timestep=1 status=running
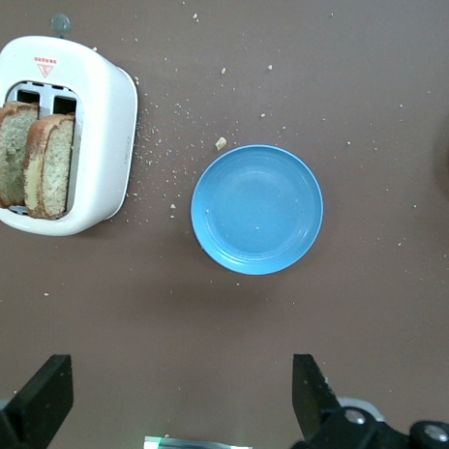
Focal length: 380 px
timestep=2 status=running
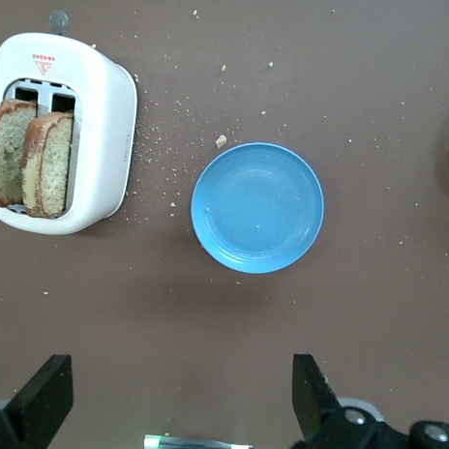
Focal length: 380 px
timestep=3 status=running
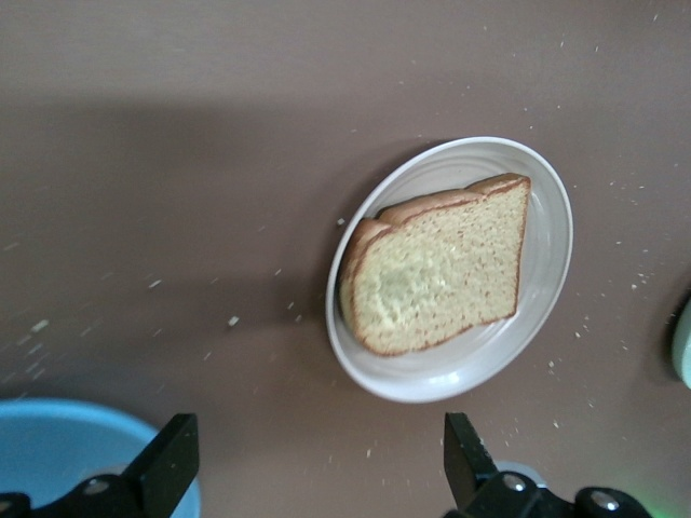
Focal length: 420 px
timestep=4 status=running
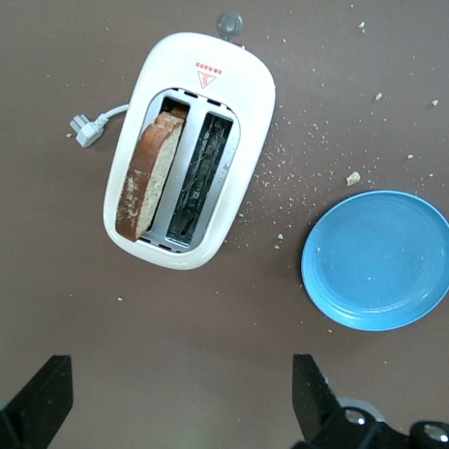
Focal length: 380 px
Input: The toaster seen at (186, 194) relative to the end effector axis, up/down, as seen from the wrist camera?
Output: 7.0 centimetres up
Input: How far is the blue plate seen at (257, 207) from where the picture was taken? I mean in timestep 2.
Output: 57.8 centimetres
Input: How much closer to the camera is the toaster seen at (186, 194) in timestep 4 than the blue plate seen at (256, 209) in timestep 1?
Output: 21.5 centimetres
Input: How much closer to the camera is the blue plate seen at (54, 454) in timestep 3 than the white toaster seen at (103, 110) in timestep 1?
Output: 17.2 centimetres
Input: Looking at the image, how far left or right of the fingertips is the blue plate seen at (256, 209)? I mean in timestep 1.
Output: 8.5 centimetres to the right
